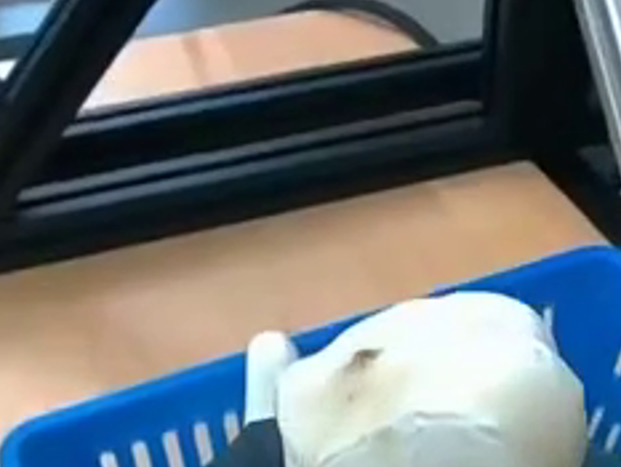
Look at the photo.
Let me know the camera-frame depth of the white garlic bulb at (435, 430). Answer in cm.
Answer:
8.0 cm
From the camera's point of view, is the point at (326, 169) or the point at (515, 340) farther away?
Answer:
The point at (326, 169)
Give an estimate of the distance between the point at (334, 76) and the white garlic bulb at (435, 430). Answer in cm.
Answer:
30.9 cm
